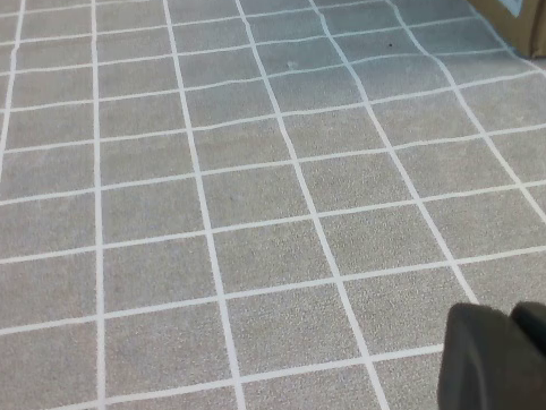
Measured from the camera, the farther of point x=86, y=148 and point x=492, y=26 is point x=492, y=26.
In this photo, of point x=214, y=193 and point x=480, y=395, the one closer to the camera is point x=480, y=395.
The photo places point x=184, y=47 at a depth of 423 millimetres.
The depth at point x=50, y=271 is 288 millimetres.
